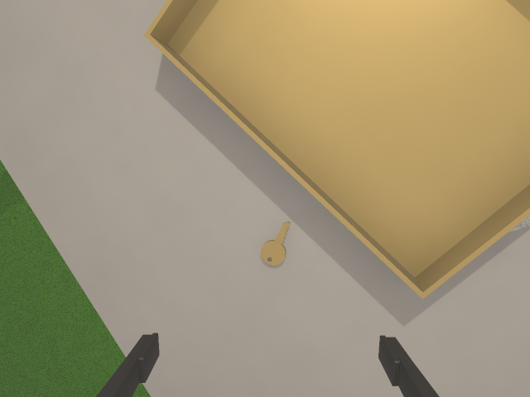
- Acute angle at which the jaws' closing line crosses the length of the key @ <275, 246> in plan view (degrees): 83
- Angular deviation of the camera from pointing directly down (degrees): 16
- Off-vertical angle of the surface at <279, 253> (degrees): 90
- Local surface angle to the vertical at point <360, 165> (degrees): 90
